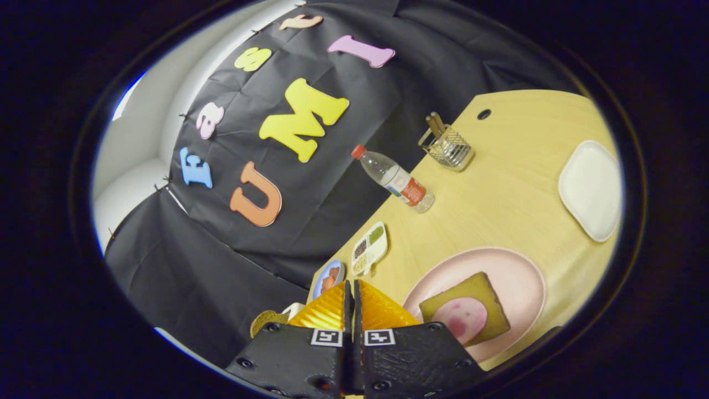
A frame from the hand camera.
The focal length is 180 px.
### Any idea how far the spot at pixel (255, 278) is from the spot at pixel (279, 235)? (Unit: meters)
Looks like 0.345 meters.

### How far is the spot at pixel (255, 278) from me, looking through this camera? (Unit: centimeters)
About 79.7 centimeters.

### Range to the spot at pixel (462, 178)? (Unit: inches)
Its depth is about 15.0 inches.

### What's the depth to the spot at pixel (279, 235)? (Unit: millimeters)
It's roughly 873 millimeters from the lens.

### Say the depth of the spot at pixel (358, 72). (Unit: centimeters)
Maybe 57.2 centimeters.

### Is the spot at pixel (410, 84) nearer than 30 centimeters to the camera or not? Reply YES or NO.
NO

